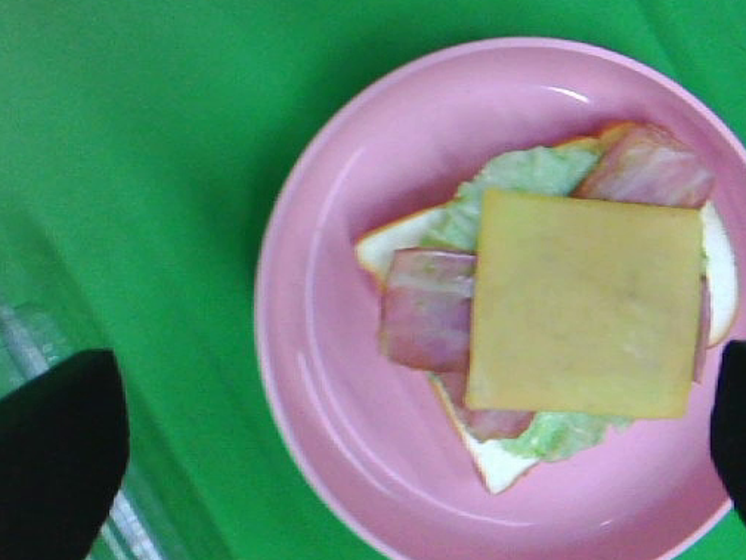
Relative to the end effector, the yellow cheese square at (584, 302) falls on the right.
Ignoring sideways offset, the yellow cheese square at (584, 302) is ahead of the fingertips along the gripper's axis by 139 millimeters.
